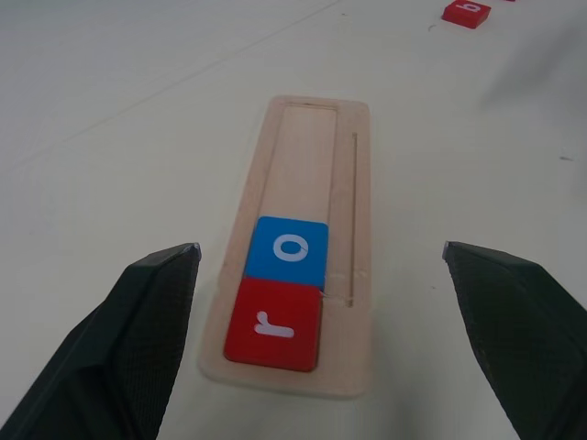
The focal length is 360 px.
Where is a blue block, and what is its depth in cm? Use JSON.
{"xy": [288, 251], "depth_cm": 13.9}
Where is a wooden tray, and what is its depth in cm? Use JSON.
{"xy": [310, 171], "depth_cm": 18.3}
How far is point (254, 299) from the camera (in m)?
0.13
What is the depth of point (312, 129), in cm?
20.6
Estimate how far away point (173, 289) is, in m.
0.08
